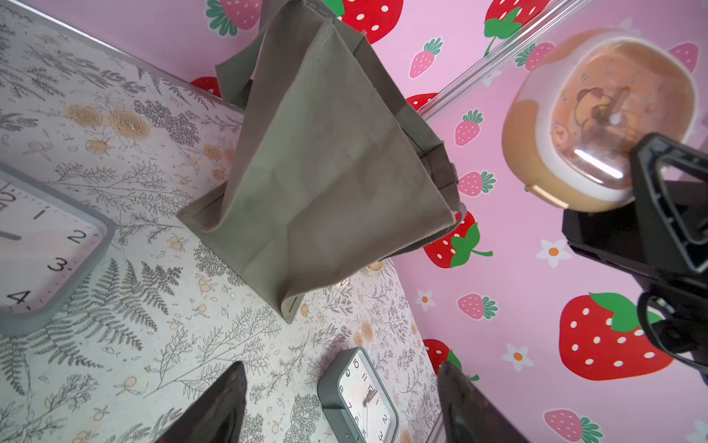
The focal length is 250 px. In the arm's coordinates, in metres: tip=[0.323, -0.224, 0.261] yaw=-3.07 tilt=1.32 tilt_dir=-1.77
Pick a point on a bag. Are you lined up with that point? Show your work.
Bag: at (337, 194)
Spot straight below the gripper: (146, 427)
Offset right in the picture ≈ 0.052 m
Offset up in the picture ≈ 0.191 m
Picture right, in the arm's axes = (cos(yaw), sin(yaw)) = (cos(-3.07), sin(-3.07)) = (-0.997, -0.072)
Picture up, in the arm's axes = (-sin(yaw), cos(yaw)) = (0.072, -0.997)
Move = offset right × picture right + offset up × picture up = 0.052 × (-0.997, -0.072) + 0.191 × (0.072, -0.997) = (-0.038, -0.194) m
Target = tip + move = (0.323, -0.224) + (-0.038, -0.194) = (0.285, -0.418) m
Length of the move = √((-0.038)² + (-0.194)²) = 0.198 m
Lined up (within 0.02 m)? 0.198 ≥ 0.02, so no
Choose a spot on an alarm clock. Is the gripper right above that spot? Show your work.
Alarm clock: at (357, 407)
Spot straight below the gripper: (146, 427)
Offset right in the picture ≈ 0.264 m
Offset up in the picture ≈ 0.041 m
Picture right, in the arm's axes = (cos(yaw), sin(yaw)) = (cos(-3.07), sin(-3.07)) = (-0.997, -0.072)
Picture up, in the arm's axes = (-sin(yaw), cos(yaw)) = (0.072, -0.997)
Move = offset right × picture right + offset up × picture up = 0.264 × (-0.997, -0.072) + 0.041 × (0.072, -0.997) = (-0.260, -0.060) m
Target = tip + move = (0.323, -0.224) + (-0.260, -0.060) = (0.063, -0.284) m
Length of the move = √((-0.260)² + (-0.060)²) = 0.267 m
Lined up (within 0.02 m)? 0.267 ≥ 0.02, so no
